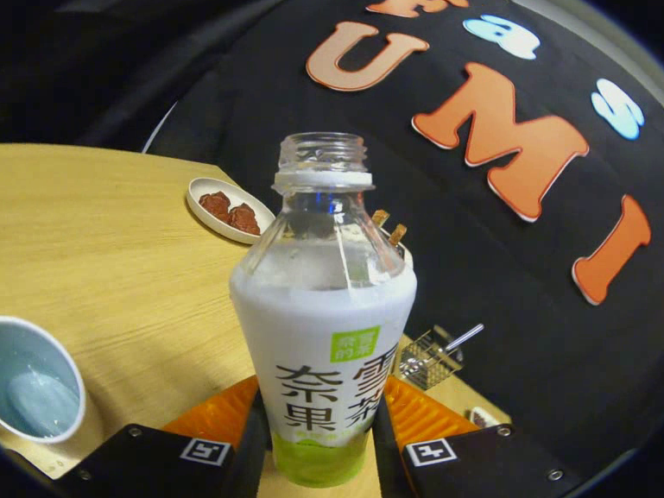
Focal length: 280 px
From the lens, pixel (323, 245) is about 78 mm away.
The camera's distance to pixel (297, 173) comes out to 79 mm.
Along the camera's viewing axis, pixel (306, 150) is 81 mm out.
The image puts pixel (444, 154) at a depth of 518 mm.
